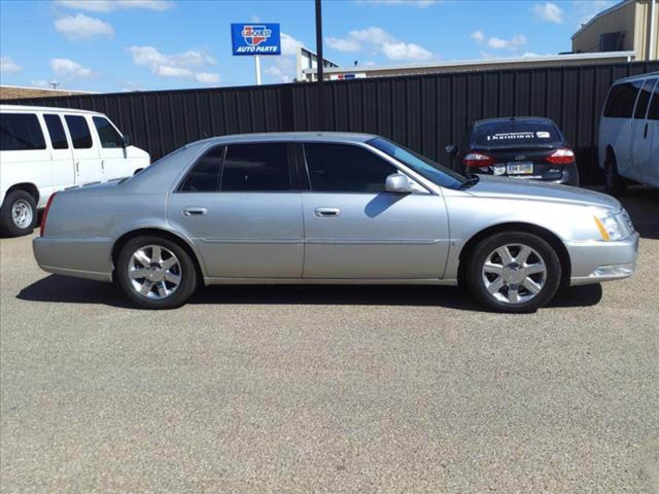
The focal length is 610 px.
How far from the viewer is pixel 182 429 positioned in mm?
3309

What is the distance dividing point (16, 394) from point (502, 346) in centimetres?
321

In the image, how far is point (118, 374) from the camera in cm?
408

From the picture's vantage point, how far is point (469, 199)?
4.93 m

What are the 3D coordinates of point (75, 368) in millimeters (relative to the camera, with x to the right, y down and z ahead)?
(-1750, 836, 4223)

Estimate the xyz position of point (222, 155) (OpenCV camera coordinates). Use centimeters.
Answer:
(-94, -81, 539)

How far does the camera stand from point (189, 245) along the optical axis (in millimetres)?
5297

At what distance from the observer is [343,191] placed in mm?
5098

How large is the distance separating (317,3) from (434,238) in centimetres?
867

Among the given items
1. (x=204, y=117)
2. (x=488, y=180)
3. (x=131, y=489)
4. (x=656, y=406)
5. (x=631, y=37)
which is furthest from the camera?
(x=631, y=37)

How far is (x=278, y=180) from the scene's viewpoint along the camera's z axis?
524 centimetres

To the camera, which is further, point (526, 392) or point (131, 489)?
point (526, 392)

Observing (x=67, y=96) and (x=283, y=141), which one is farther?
(x=67, y=96)

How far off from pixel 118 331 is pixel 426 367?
252 centimetres

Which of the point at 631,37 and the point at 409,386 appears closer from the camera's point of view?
the point at 409,386

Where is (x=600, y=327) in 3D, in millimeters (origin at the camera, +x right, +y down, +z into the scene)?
(2032, 602, 4598)

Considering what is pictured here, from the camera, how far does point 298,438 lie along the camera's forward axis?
3.17 m

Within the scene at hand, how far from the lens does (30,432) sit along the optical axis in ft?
11.0

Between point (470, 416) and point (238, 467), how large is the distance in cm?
127

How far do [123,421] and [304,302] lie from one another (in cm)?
229

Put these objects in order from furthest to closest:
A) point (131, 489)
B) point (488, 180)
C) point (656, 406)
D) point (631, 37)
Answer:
point (631, 37) > point (488, 180) > point (656, 406) > point (131, 489)

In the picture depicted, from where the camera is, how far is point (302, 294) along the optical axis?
18.7 ft

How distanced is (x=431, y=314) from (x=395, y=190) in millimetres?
1050
